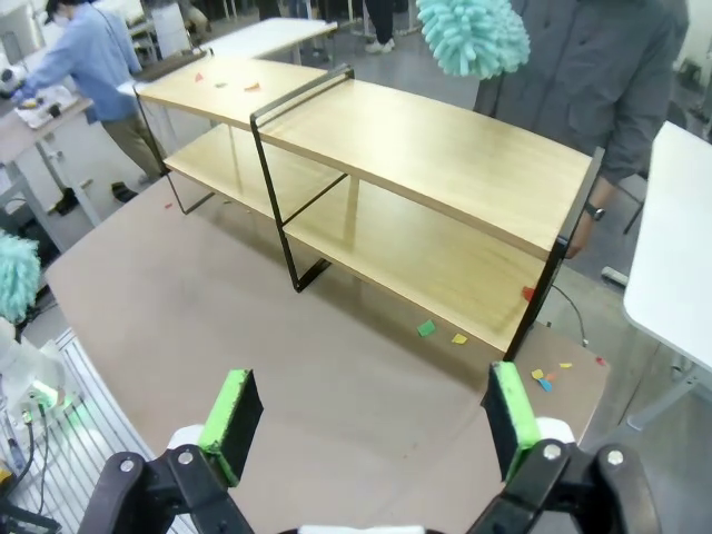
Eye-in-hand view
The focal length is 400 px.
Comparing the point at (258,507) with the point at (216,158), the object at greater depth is the point at (216,158).
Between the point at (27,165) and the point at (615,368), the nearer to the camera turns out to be the point at (615,368).
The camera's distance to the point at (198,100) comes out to 59cm.
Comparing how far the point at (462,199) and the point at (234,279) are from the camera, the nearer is the point at (462,199).
